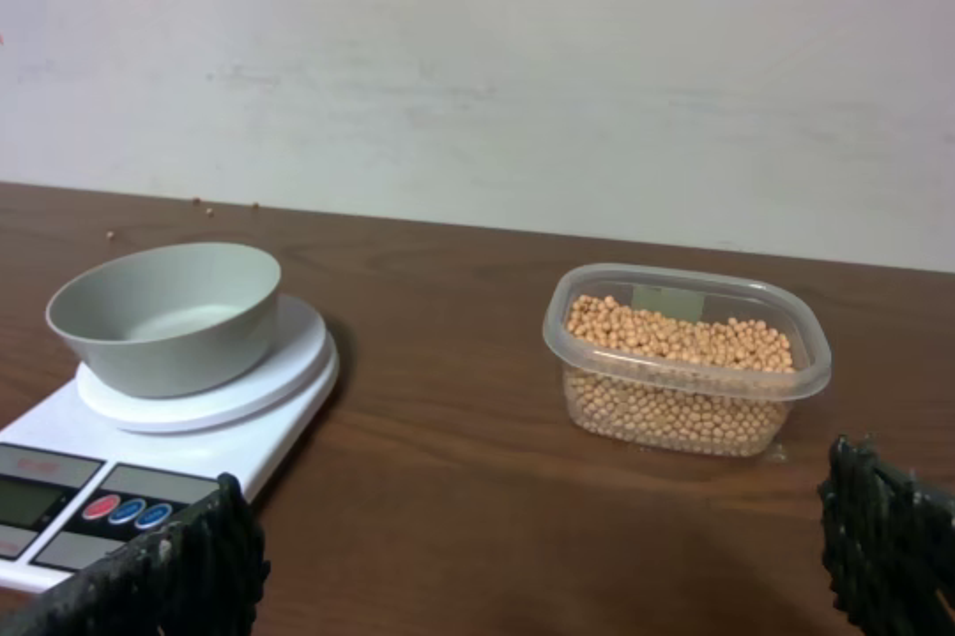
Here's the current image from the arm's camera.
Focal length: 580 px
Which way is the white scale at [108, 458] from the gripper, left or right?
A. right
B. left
B.
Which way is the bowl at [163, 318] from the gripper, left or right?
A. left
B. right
A.
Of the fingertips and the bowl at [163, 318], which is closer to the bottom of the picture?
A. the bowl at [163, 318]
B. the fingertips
B.
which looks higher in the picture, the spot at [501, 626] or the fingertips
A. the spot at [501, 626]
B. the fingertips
B.
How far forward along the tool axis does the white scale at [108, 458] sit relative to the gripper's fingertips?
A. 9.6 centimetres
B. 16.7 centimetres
B.
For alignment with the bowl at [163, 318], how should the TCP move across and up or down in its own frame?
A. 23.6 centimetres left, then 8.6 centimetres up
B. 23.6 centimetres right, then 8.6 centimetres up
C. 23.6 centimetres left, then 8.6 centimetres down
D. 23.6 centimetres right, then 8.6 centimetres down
C.
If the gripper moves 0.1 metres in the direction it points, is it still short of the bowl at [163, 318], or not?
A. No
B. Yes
B.
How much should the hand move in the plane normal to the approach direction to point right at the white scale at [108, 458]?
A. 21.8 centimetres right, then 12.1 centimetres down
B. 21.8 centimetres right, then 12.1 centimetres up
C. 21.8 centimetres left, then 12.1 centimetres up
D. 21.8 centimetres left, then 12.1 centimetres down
D.
